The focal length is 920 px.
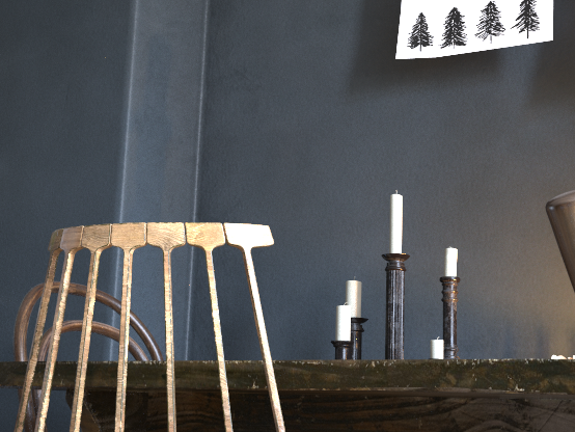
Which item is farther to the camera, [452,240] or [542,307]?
[452,240]

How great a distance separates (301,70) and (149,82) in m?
0.42

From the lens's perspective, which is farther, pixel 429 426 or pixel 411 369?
pixel 429 426

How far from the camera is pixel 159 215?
102 inches

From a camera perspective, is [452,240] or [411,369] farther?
[452,240]

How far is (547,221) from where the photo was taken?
82.6 inches

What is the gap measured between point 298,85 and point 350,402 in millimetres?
1541

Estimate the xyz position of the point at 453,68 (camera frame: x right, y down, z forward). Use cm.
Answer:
(42, -37, 232)

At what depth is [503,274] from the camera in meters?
2.13

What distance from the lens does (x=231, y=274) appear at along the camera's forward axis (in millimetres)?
2588

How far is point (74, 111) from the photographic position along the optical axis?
2.63 metres

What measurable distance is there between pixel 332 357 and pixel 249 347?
27cm

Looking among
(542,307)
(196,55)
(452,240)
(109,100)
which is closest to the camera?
(542,307)

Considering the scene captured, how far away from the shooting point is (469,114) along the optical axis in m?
2.26

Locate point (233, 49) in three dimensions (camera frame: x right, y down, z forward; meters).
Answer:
(-0.16, -0.49, 2.75)

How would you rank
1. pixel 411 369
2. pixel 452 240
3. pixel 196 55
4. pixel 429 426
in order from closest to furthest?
pixel 411 369
pixel 429 426
pixel 452 240
pixel 196 55

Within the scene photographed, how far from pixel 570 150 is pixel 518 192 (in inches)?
6.1

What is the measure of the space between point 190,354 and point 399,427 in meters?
1.56

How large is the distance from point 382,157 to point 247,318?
578mm

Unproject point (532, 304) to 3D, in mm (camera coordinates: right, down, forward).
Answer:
(561, 203, 2080)

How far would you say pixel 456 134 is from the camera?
227 cm

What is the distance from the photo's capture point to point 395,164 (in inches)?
92.7

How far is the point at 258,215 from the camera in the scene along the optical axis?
2.57 meters
